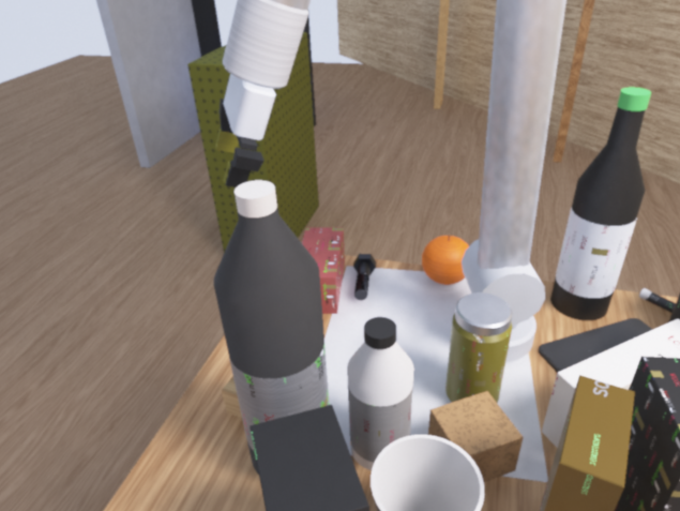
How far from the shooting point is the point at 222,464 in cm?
55.7

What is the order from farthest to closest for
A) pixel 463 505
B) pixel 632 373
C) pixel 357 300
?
pixel 357 300, pixel 632 373, pixel 463 505

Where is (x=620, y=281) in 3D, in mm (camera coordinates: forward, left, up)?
(2068, -1099, -101)

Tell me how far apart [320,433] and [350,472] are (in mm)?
40

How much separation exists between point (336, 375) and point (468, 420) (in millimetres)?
186

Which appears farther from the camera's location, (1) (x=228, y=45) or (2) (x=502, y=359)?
(2) (x=502, y=359)

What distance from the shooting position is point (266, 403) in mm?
465

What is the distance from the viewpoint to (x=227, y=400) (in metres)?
0.60

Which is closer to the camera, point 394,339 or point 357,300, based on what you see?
point 394,339

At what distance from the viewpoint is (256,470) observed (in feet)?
1.79

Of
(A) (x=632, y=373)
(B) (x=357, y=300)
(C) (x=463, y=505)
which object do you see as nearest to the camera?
(C) (x=463, y=505)

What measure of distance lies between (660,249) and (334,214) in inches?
56.79

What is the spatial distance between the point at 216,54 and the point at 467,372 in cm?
173.3

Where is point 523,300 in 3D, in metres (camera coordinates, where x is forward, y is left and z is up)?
(0.614, -0.213, -0.052)

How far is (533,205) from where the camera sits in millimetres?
567

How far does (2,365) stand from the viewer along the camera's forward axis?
5.944ft

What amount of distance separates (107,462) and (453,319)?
4.258ft

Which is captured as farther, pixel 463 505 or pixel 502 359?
pixel 502 359

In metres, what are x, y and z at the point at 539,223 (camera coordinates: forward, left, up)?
(2.457, -0.927, 0.149)

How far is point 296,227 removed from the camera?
2383mm

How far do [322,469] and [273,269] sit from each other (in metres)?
0.15

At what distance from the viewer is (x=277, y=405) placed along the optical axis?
465 millimetres

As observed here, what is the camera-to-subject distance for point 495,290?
1.984 ft
